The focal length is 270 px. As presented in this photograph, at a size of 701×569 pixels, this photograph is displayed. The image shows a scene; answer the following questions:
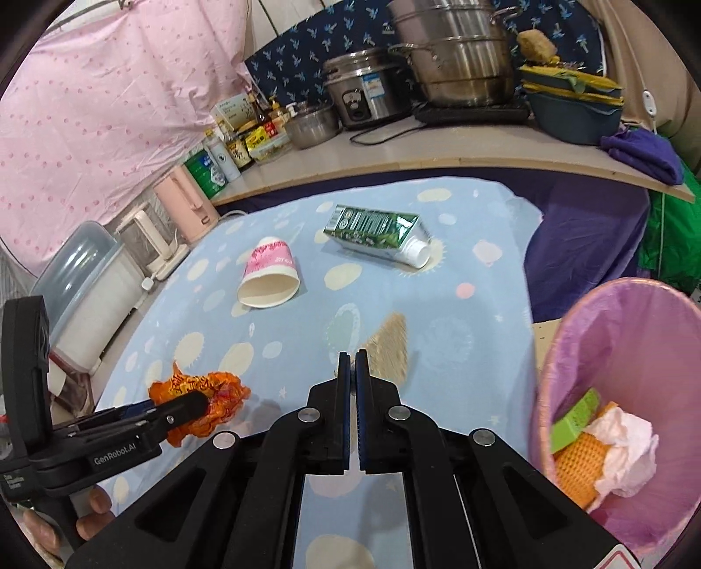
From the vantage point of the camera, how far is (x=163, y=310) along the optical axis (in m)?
0.448

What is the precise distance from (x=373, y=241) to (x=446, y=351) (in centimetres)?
14.2

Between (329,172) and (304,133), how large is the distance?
364mm

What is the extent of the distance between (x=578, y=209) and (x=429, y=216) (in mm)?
383

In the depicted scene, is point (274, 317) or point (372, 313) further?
point (274, 317)

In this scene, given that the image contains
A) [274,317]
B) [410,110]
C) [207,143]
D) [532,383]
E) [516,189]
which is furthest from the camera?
[207,143]

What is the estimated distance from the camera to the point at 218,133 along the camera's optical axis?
0.898m

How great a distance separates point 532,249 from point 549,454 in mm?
541

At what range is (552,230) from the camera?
467 mm

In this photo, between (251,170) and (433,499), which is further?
(251,170)

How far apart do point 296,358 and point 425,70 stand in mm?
645

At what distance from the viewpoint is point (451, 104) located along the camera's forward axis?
49.8 centimetres

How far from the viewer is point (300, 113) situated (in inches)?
29.02

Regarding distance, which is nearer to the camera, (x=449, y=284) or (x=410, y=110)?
(x=449, y=284)

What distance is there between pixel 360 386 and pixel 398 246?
0.200 meters

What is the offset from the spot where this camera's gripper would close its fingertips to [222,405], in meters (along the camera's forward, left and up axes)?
(0.036, 0.093, -0.043)

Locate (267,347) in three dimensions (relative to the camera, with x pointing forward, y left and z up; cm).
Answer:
(28.9, 9.4, -5.9)

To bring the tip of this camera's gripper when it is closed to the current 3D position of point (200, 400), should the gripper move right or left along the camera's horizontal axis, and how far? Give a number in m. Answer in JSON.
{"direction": "left", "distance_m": 0.104}

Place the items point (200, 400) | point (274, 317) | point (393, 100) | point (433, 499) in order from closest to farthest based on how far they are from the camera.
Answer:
point (433, 499) → point (200, 400) → point (274, 317) → point (393, 100)

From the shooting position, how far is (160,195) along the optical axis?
2.131ft

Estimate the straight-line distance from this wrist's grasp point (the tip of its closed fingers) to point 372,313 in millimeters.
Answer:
146

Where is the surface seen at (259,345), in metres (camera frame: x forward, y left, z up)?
(0.295, 0.106, -0.059)

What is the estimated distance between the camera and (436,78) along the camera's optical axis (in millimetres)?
449

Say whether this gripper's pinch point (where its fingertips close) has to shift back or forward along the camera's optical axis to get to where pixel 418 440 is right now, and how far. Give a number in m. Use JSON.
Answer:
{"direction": "back", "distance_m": 0.063}

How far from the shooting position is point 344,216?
1.068 feet

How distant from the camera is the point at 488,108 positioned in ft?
1.460

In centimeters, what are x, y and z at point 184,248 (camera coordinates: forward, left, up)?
(68.9, 49.8, 13.7)
